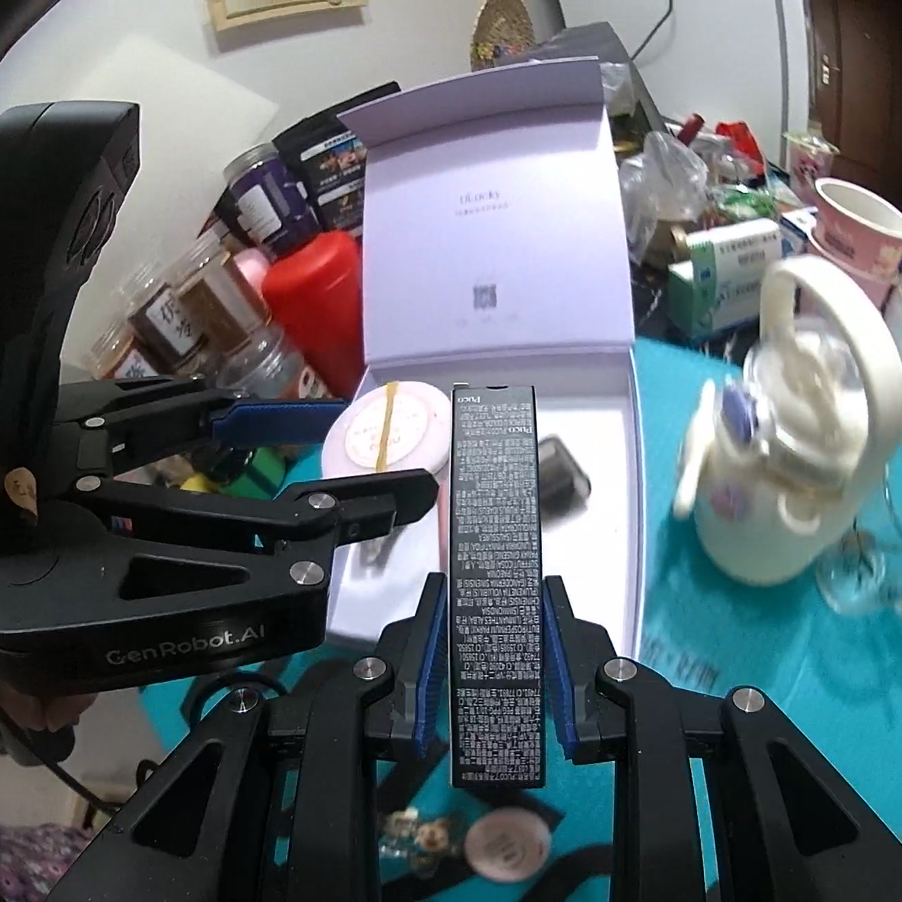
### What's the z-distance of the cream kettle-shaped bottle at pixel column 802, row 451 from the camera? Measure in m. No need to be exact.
0.14 m

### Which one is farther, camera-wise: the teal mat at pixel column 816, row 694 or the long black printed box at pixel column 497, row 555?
the teal mat

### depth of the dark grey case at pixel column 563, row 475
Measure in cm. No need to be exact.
27 cm

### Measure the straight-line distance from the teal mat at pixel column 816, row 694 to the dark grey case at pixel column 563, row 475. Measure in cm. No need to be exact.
23 cm

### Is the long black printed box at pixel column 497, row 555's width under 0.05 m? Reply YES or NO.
YES

